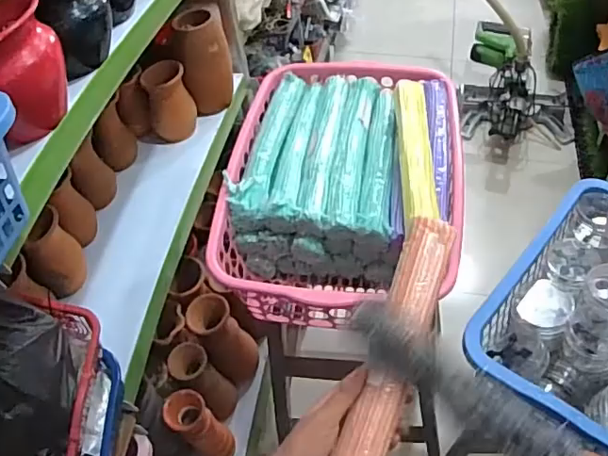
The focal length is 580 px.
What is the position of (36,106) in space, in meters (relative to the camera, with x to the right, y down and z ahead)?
(-0.342, -0.147, 0.663)

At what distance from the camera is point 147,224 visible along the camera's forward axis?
3.687 ft

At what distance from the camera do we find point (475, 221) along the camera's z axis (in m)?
1.890

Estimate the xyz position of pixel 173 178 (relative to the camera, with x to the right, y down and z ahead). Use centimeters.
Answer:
(-28.0, -10.4, 120.8)

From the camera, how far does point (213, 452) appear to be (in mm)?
1232

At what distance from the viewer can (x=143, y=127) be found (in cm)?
124.9

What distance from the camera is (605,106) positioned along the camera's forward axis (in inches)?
57.47

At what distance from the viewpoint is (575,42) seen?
82.13 inches

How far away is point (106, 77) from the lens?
0.773 metres

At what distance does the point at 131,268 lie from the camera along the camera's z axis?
104.7cm

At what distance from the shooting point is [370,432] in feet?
1.494

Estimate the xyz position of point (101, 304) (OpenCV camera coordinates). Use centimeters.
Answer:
(-37.0, 13.8, 99.7)
